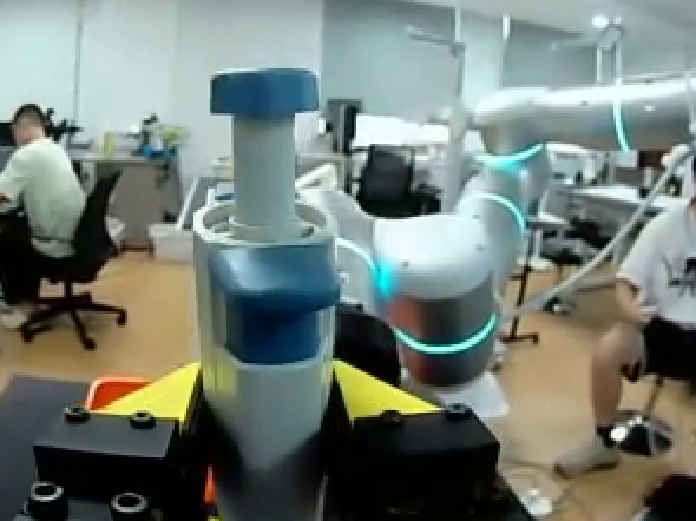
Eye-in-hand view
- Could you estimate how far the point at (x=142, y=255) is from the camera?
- 363 centimetres
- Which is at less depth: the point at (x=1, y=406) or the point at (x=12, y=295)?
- the point at (x=1, y=406)
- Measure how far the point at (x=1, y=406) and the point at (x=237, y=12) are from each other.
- 507 centimetres
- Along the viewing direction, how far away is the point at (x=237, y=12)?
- 474 centimetres
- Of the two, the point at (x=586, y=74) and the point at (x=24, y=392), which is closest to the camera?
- the point at (x=24, y=392)
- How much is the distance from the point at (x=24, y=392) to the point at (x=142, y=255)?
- 319 centimetres
